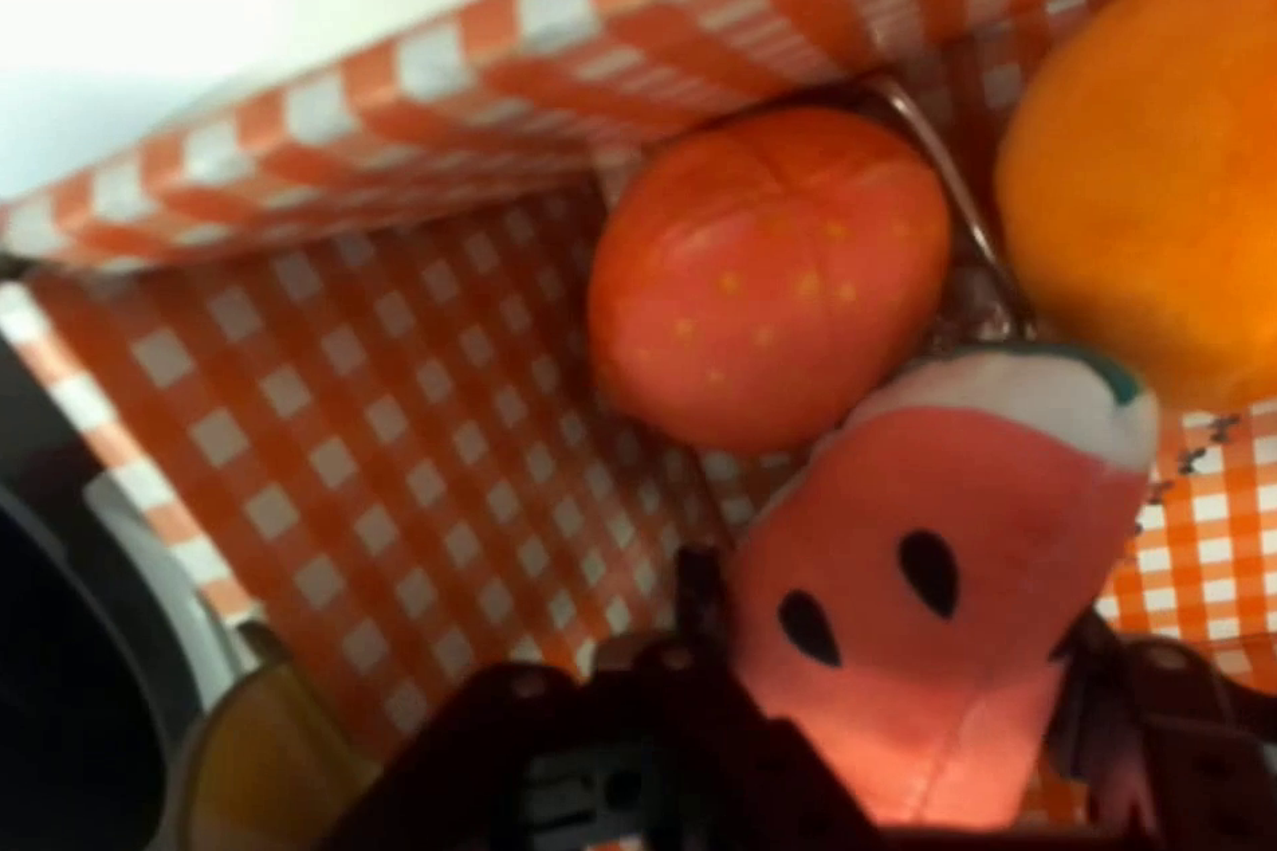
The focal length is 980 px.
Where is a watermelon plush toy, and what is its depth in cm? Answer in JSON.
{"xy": [983, 525], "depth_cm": 12.3}
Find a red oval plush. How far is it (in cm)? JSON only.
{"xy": [770, 281], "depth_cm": 12.3}
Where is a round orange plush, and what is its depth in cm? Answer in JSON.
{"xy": [1240, 203], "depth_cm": 11.6}
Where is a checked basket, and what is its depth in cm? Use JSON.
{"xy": [341, 455], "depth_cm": 12.3}
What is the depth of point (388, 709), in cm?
12.3
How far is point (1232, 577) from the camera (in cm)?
18.8
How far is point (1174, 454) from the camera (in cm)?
17.5
